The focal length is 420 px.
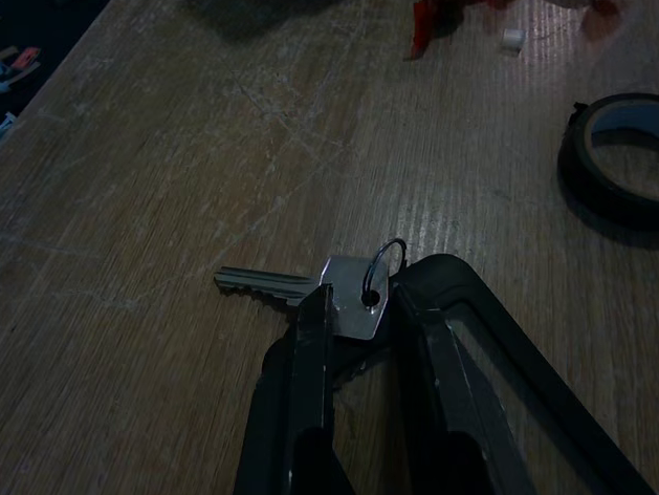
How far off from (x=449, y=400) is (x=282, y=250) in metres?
0.08

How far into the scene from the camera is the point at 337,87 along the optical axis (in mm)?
173

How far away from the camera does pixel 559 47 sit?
0.565 feet

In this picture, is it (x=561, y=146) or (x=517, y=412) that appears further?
(x=561, y=146)

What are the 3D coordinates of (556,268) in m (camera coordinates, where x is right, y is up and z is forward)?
(0.067, -0.006, 0.124)

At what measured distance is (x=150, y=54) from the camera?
197 millimetres

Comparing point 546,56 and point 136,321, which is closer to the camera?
point 136,321

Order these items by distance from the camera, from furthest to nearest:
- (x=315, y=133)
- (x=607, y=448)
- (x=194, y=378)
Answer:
(x=315, y=133) → (x=194, y=378) → (x=607, y=448)

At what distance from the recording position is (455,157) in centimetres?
14.9

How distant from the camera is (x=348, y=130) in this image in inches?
6.33

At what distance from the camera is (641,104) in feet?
0.46

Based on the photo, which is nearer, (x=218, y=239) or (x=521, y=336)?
(x=521, y=336)

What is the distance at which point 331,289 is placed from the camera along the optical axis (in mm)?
114

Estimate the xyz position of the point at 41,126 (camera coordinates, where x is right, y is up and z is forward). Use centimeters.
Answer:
(-12.2, 5.1, 18.0)

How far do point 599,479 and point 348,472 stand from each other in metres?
0.06

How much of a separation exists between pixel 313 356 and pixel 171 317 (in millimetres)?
68

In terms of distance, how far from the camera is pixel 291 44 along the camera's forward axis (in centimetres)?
19.0

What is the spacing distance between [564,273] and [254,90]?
0.444 ft

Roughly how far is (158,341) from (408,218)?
3.41 inches

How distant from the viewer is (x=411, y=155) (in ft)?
0.50

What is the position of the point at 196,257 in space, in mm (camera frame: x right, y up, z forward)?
(-44, -3, 140)

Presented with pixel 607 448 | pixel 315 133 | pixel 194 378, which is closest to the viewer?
pixel 607 448

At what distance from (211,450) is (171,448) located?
1.1cm
